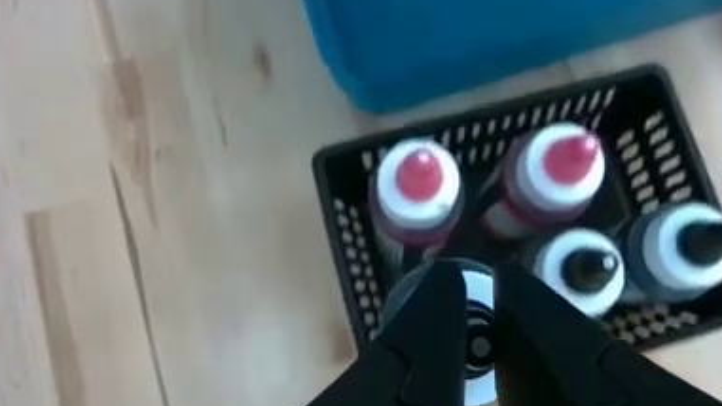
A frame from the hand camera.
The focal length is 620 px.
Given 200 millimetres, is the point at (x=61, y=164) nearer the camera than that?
no
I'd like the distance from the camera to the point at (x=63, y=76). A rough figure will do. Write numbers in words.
three hundred twenty-two millimetres
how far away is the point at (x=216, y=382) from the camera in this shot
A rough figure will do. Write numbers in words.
two hundred eighty-nine millimetres
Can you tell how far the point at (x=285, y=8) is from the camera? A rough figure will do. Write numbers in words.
three hundred twenty-three millimetres
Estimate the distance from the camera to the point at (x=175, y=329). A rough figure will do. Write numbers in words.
two hundred ninety-five millimetres
